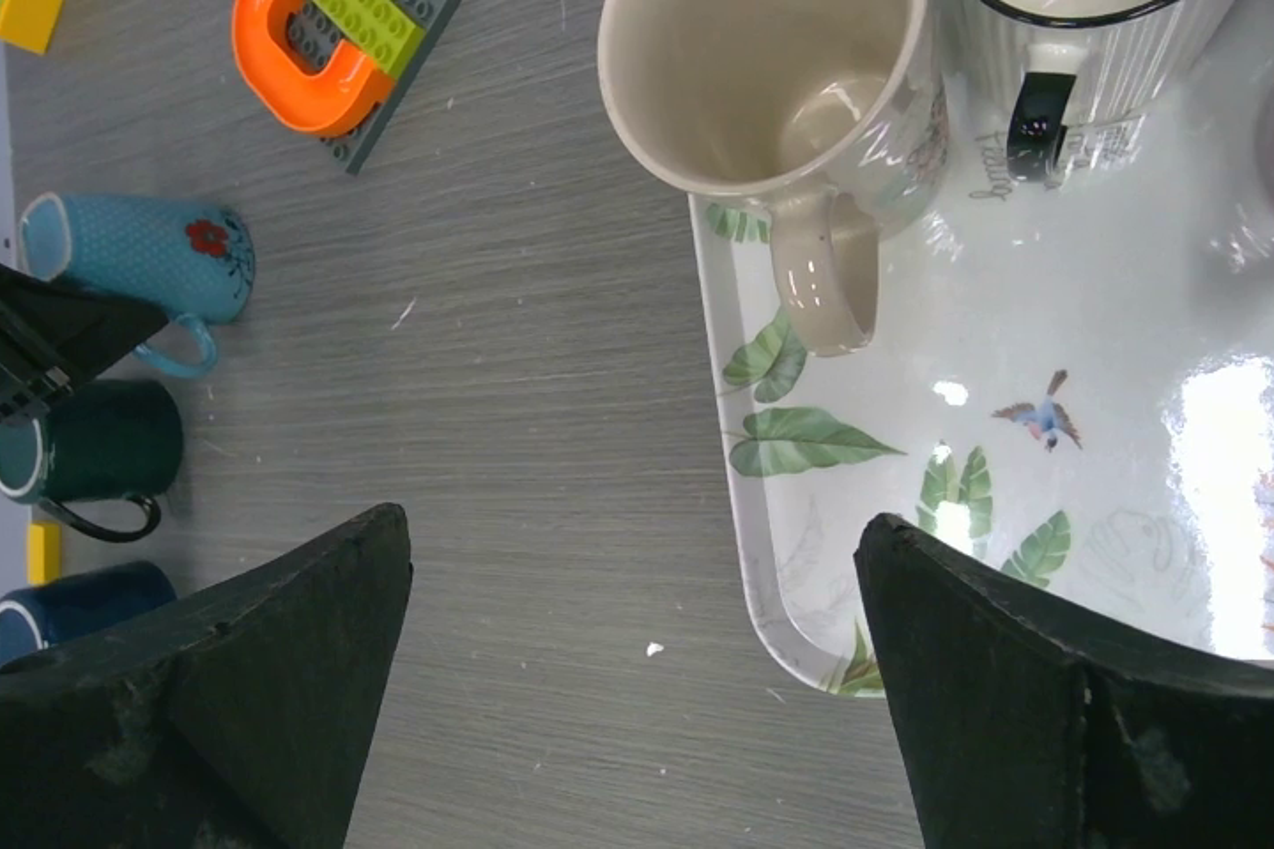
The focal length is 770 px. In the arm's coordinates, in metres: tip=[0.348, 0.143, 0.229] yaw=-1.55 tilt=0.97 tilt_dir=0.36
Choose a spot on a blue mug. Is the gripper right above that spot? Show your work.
Blue mug: pixel (158, 252)
Where the gripper would land: (850, 480)
Gap right in the image ≈ -0.396 m
Gap up in the image ≈ 0.134 m
Image right, in the arm's axes = (cos(yaw), sin(yaw)) = (cos(-1.55), sin(-1.55)) = (0.021, -1.000)
Image up, in the arm's axes = (-sin(yaw), cos(yaw)) = (1.000, 0.021)
Move = gap right × image right + gap up × image up = -0.396 × (0.021, -1.000) + 0.134 × (1.000, 0.021) = (0.126, 0.399) m
New position = tip + move = (0.348, 0.143) + (0.126, 0.399) = (0.474, 0.542) m
Length of the move = √(0.126² + 0.399²) = 0.418 m
Lined up (within 0.02 m)? 0.418 ≥ 0.02, so no
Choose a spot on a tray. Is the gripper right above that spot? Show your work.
Tray: pixel (1085, 411)
Where the gripper would land: (850, 480)
Gap right in the image ≈ 0.092 m
Gap up in the image ≈ 0.028 m
Image right, in the arm's axes = (cos(yaw), sin(yaw)) = (cos(-1.55), sin(-1.55)) = (0.021, -1.000)
Image up, in the arm's axes = (-sin(yaw), cos(yaw)) = (1.000, 0.021)
Move = gap right × image right + gap up × image up = 0.092 × (0.021, -1.000) + 0.028 × (1.000, 0.021) = (0.030, -0.091) m
New position = tip + move = (0.348, 0.143) + (0.030, -0.091) = (0.378, 0.052) m
Length of the move = √(0.030² + (-0.091)²) = 0.096 m
Lined up (within 0.02 m)? 0.096 ≥ 0.02, so no
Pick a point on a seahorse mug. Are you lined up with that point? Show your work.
Seahorse mug: pixel (774, 96)
Where the gripper would land: (850, 480)
Gap right in the image ≈ -0.019 m
Gap up in the image ≈ 0.156 m
Image right, in the arm's axes = (cos(yaw), sin(yaw)) = (cos(-1.55), sin(-1.55)) = (0.021, -1.000)
Image up, in the arm's axes = (-sin(yaw), cos(yaw)) = (1.000, 0.021)
Move = gap right × image right + gap up × image up = -0.019 × (0.021, -1.000) + 0.156 × (1.000, 0.021) = (0.156, 0.022) m
New position = tip + move = (0.348, 0.143) + (0.156, 0.022) = (0.504, 0.165) m
Length of the move = √(0.156² + 0.022²) = 0.158 m
Lined up (within 0.02 m)? 0.158 ≥ 0.02, so no
